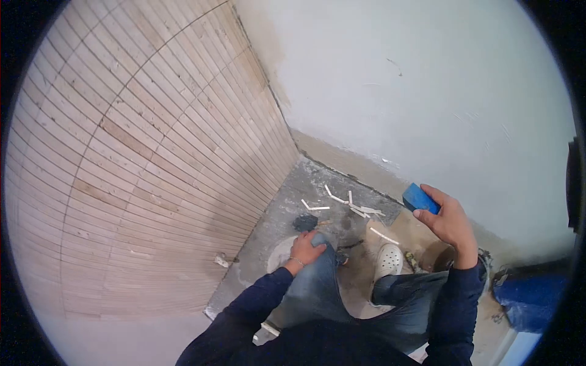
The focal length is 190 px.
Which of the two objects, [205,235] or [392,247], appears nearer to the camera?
[205,235]

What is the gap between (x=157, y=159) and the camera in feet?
1.11

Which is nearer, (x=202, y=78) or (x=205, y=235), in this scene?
(x=202, y=78)

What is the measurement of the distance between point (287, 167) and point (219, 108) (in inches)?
19.96

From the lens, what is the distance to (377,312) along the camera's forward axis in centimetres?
63.4

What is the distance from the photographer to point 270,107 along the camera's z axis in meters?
0.59

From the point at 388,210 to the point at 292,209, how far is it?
17.48 inches

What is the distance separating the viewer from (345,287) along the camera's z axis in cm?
69.8

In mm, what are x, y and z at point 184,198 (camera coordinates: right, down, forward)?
(-301, 38, 454)

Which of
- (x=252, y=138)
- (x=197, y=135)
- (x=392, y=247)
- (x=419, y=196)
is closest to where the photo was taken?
(x=419, y=196)

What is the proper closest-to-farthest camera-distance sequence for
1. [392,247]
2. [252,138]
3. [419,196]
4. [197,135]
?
[419,196] < [197,135] < [252,138] < [392,247]

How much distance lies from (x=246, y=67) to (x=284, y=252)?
70.2 cm

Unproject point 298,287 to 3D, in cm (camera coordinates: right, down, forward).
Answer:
(1.2, 31.0, 51.0)

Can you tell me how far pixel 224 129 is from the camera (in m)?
0.47

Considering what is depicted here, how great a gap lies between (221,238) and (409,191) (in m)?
0.66

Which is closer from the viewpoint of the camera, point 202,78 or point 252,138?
point 202,78

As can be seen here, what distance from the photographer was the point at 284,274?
1.505 ft

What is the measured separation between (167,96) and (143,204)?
0.832 feet

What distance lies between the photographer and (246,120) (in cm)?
53.0

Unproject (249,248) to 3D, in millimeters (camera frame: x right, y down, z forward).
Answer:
(-217, 306, 855)

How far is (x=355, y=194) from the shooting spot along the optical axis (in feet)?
2.74

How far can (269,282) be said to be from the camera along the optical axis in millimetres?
437

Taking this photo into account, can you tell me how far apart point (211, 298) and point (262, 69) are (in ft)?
3.39
